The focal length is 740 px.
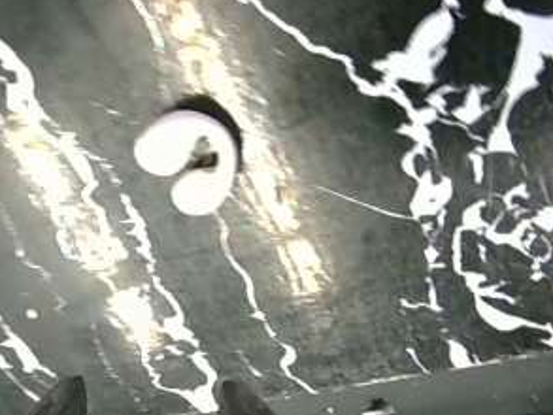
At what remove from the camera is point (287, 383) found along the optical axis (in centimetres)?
23.2

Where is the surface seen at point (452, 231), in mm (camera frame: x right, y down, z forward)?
(44, 7, 197)

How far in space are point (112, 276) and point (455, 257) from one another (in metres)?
0.102

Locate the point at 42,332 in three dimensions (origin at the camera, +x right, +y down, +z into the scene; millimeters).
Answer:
(-82, 44, 248)

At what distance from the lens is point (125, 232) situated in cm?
22.1

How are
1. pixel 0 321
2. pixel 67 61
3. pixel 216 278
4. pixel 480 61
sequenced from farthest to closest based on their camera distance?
pixel 0 321
pixel 216 278
pixel 67 61
pixel 480 61

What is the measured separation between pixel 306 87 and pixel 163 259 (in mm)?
69

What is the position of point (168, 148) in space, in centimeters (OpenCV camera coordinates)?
(-2.9, -1.6, 19.8)

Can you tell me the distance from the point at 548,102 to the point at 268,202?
0.231 ft

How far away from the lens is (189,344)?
23.4 cm

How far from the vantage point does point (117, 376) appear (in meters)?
0.249

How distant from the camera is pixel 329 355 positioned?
223 millimetres

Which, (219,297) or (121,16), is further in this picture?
(219,297)

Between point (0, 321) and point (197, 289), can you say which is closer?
point (197, 289)

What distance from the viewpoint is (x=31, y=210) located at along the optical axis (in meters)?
0.225

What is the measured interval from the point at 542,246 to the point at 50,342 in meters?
0.158

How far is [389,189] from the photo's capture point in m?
0.196

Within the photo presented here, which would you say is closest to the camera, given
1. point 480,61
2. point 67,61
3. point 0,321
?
point 480,61

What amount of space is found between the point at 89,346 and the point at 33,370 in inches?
1.20

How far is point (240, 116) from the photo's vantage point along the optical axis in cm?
19.5

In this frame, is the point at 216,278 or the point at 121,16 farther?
the point at 216,278

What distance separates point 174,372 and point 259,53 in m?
0.111

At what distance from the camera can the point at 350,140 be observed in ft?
0.630
